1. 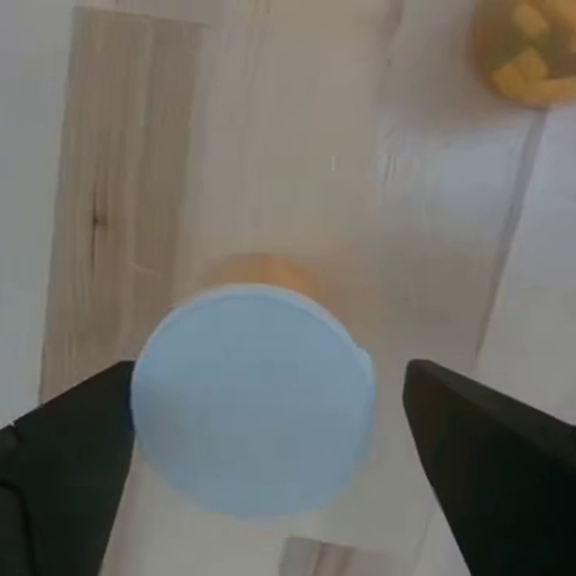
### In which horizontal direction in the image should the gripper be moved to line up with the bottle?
right

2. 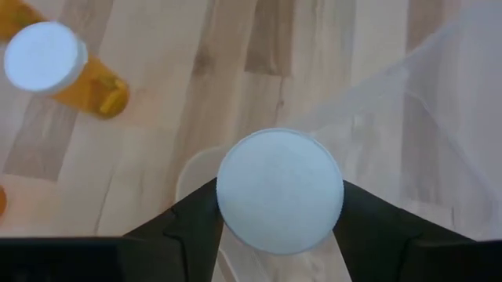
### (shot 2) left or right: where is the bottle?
left

